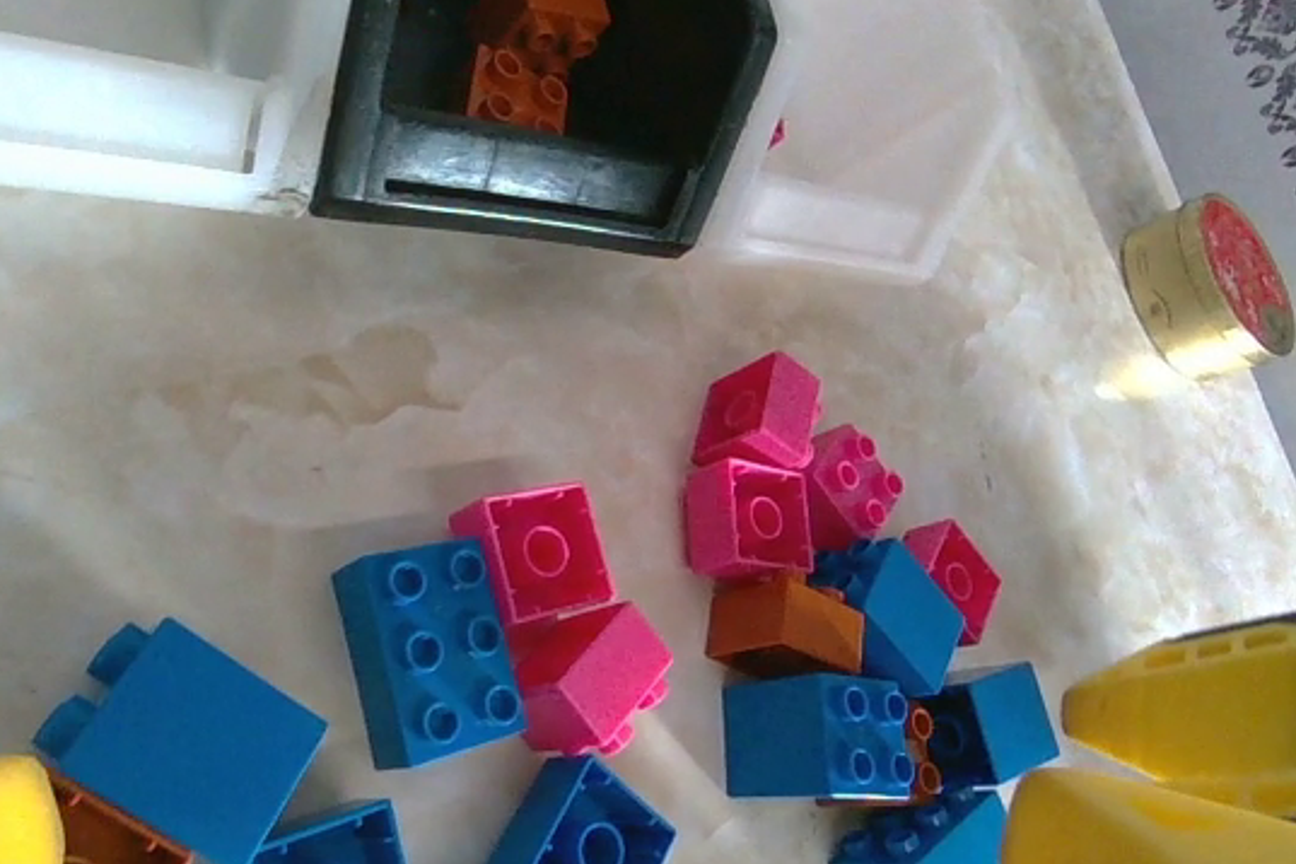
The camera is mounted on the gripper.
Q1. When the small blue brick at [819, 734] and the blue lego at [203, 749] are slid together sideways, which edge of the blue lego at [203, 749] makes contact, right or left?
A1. right

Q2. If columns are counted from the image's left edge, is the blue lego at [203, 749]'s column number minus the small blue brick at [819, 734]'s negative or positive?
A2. negative

